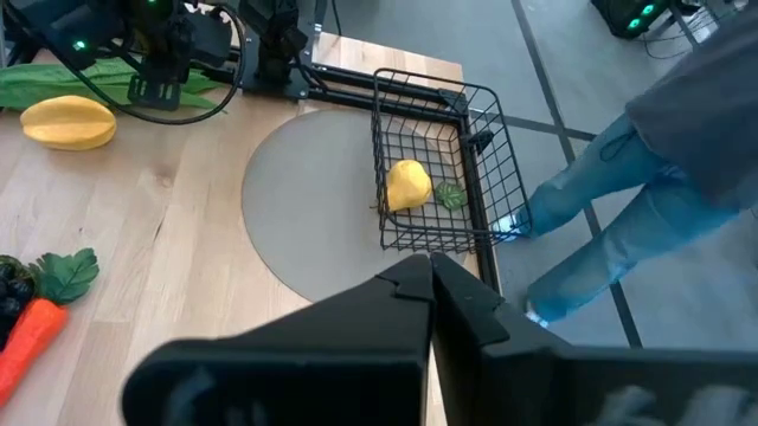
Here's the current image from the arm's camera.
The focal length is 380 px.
- With the gripper camera view in mind, would the yellow fruit at (69, 123) be wider than 10 cm? True or false?
= False.
- Hey, the place where the basket at (438, 122) is: how would the yellow fruit at (69, 123) have to move to get there, in the camera's left/right, up/down and forward/back? Use centimeters. Count left and down and forward as positive.
= [-52.7, -6.6, 27.6]
